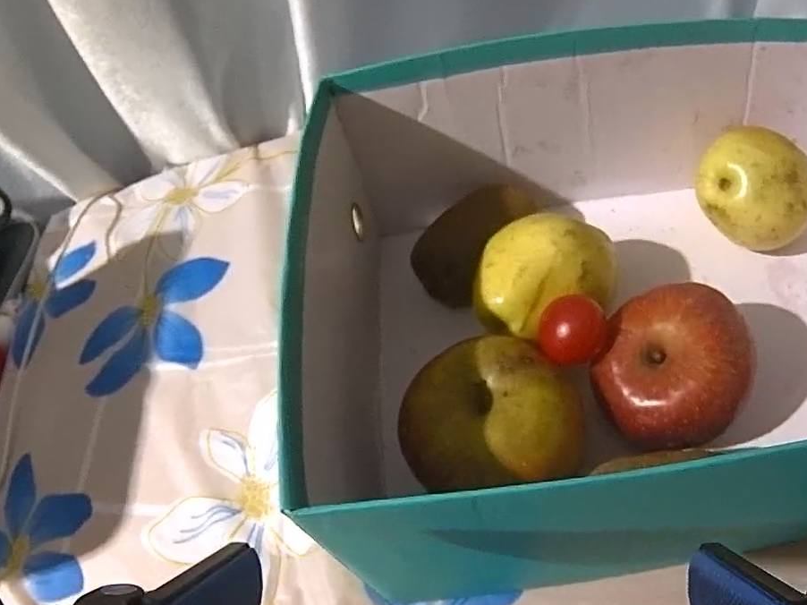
- Trimming the picture strip by strip from its bottom, does the yellow pear near (755, 186) survive longer than the cherry tomato near (572, 331)?
A: yes B: no
- A
- Is the yellow pear near (755, 186) closer to the image's right edge than to its left edge?
A: no B: yes
- B
- Which half of the picture would contain the red apple, left or right, after a flip that keeps the left and right edges where they are?
A: left B: right
- B
- If you pull the yellow pear near (755, 186) toward the centre of the photo, on which side of it are you, left or right?
A: right B: left
- B
- In a pixel editor, which arrow, left or right, would you hold to drag a marker placed on the red apple over to the green-brown pear near (489, 414)?
A: left B: right
- A
- If x were measured leftward from the right edge, which of the cherry tomato near (572, 331) and the image centre would have the higher x, the object or the centre?
A: the centre B: the object
- A
